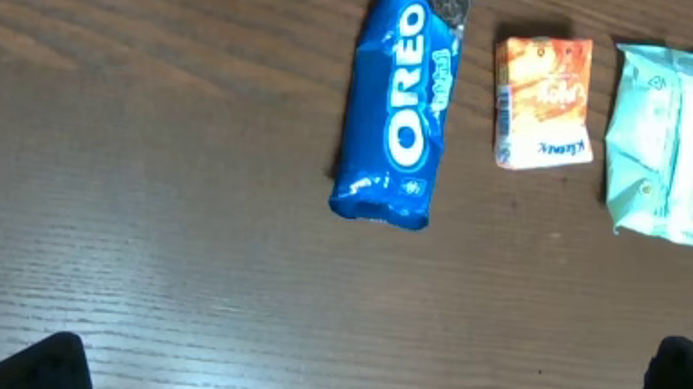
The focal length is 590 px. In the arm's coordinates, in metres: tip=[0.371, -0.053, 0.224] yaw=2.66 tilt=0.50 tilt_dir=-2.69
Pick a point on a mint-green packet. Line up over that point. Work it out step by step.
Mint-green packet: at (659, 138)
Spot straight below the gripper: (229, 198)
Gap right in the picture ≈ 0.255 m
Gap up in the picture ≈ 0.033 m
Picture right, in the arm's axes = (cos(yaw), sin(yaw)) = (cos(2.66), sin(2.66)) = (-0.886, 0.463)
Picture up, in the arm's axes = (-sin(yaw), cos(yaw)) = (-0.463, -0.886)
Move = gap right · picture right + gap up · picture up = 0.255 · (-0.886, 0.463) + 0.033 · (-0.463, -0.886) = (-0.241, 0.089) m
Target = tip + move = (0.371, -0.053) + (-0.241, 0.089) = (0.130, 0.036) m
Length of the move = √((-0.241)² + 0.089²) = 0.257 m
Lined up already (within 0.02 m)? 0.257 ≥ 0.02, so no
